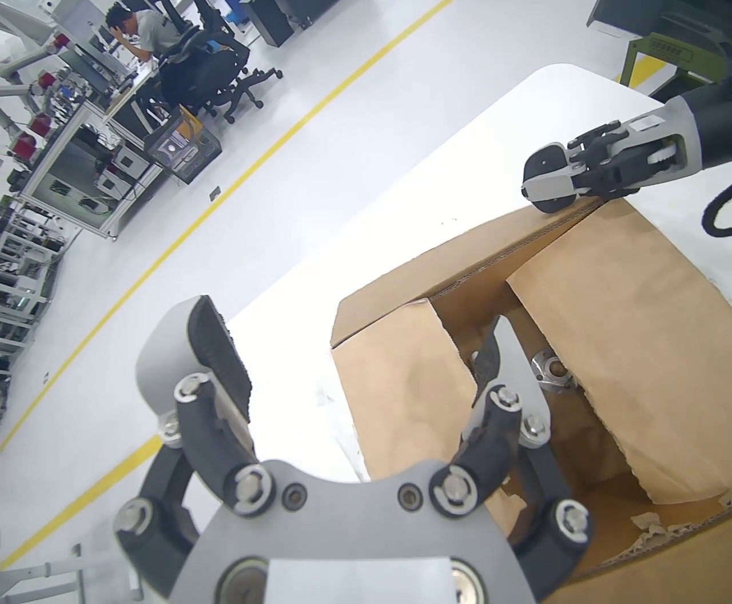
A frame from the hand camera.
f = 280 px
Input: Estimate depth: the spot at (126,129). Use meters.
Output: 2.209
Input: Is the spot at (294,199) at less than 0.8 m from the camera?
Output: No
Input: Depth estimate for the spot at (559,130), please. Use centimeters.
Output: 43.1
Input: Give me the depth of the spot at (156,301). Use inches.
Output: 78.0
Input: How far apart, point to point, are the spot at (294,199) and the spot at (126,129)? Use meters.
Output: 1.916
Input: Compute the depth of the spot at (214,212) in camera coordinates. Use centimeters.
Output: 203.2
